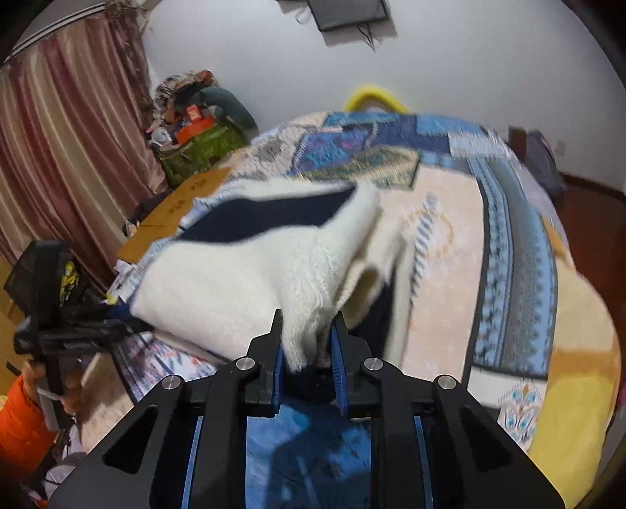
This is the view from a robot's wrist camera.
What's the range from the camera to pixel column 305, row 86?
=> roughly 122.9 centimetres
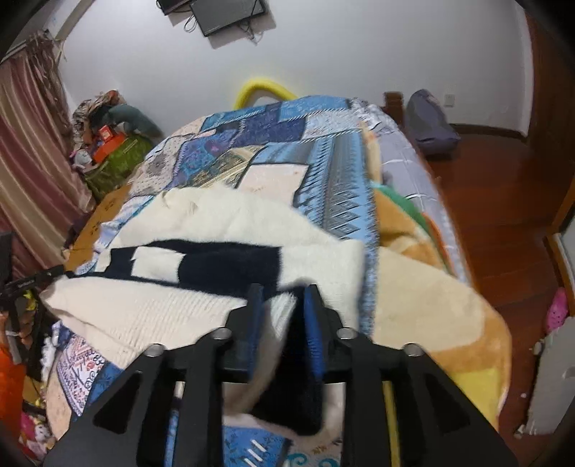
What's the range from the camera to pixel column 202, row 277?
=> roughly 19.0 centimetres
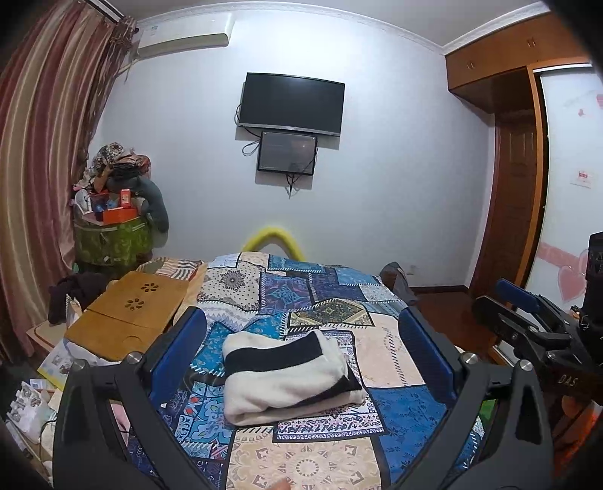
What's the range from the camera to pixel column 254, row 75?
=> roughly 132.2 centimetres
